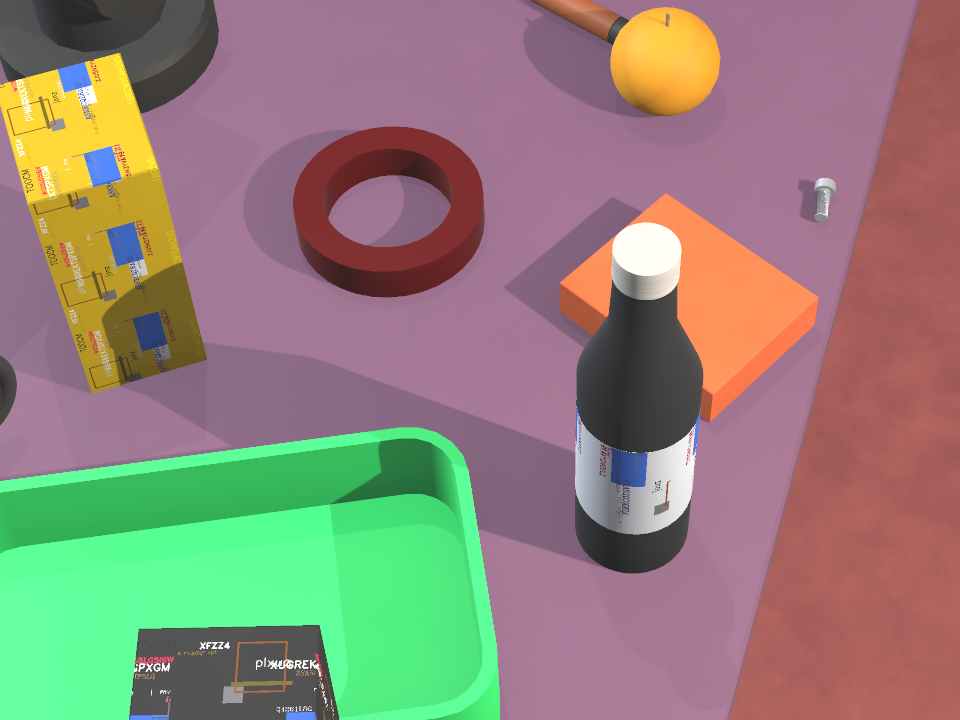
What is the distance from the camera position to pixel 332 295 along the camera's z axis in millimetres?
1130

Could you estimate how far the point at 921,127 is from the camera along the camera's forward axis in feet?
7.17

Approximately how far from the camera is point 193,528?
103.7 centimetres

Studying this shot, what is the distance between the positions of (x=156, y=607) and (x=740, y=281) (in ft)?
1.20

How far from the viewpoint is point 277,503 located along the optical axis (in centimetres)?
103.5

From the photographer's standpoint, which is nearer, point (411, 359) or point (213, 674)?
point (213, 674)

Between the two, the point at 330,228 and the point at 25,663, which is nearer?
the point at 25,663

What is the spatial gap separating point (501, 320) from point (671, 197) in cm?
12.3

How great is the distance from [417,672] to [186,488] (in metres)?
0.15

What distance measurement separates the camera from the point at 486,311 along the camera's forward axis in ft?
3.67

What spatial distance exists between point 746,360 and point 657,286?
22.8 cm

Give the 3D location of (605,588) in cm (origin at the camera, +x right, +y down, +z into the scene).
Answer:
(6.5, 11.9, 101.1)

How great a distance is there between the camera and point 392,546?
1026 mm

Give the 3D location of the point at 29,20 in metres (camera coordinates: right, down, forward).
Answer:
(-0.283, -0.213, 1.222)

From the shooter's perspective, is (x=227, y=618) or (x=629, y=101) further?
(x=629, y=101)

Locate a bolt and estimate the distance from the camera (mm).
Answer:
(823, 197), 1148 mm

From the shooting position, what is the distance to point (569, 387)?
108.6 centimetres

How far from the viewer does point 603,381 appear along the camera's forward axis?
899 millimetres
